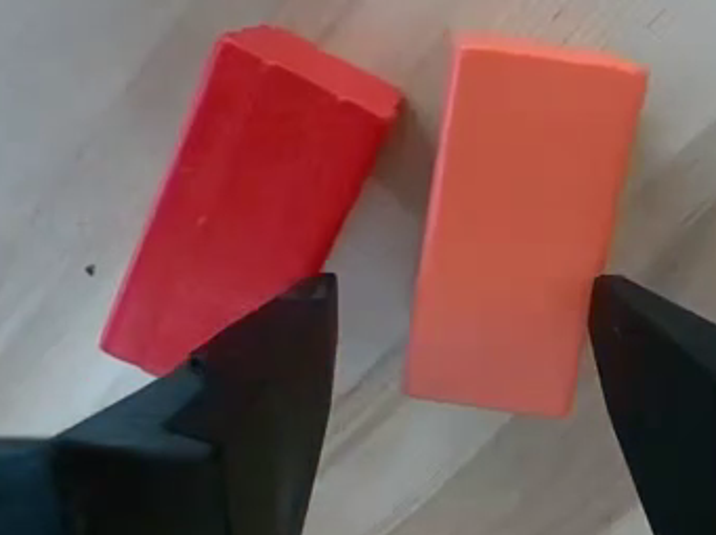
I'm about to grab the salmon block seen at column 542, row 101. How wide is it? (in cm) Return JSON.
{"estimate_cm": 2.8}

how big is the salmon block seen at column 542, row 101 lengthwise
(in cm) Return JSON.
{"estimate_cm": 5.9}

Along the viewing direction, how far away is the red block seen at column 295, row 112? (in cm) Return JSON.
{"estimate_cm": 10.1}

Depth estimate for the salmon block seen at column 542, row 101, please. (in cm) Return JSON.
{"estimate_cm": 10.0}

